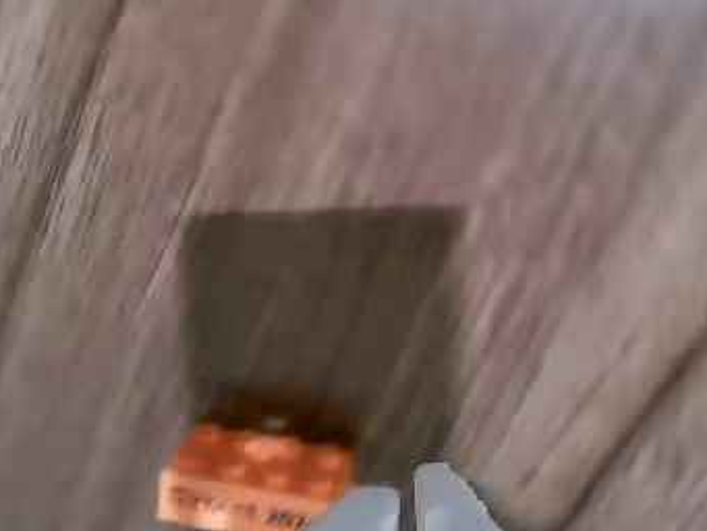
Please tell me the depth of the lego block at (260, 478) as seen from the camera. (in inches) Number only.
5.5

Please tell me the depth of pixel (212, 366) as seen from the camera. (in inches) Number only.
6.0

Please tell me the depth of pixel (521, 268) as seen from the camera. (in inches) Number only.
5.5

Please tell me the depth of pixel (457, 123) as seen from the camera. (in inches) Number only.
5.3

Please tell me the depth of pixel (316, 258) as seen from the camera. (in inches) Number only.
5.7

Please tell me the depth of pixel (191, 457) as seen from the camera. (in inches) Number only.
5.7

